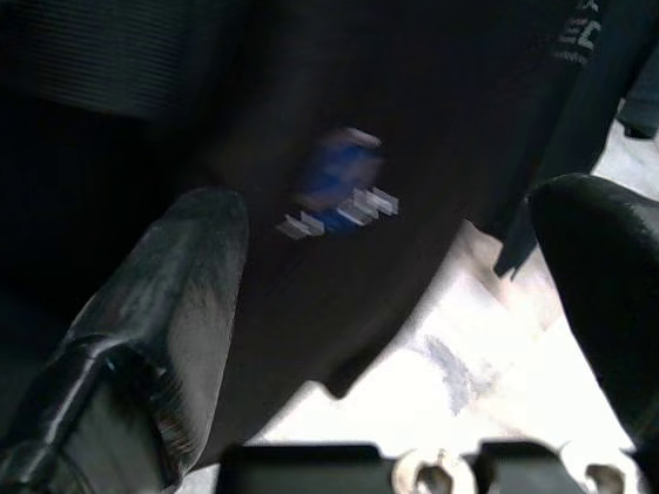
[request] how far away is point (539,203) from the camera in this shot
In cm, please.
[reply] ~9.7 cm
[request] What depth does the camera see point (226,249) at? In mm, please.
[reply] ~77 mm
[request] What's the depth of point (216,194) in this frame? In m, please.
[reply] ~0.085 m
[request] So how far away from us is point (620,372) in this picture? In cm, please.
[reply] ~7.2 cm
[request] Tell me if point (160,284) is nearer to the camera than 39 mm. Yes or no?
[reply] no
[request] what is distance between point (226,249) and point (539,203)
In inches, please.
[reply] ~2.5 in
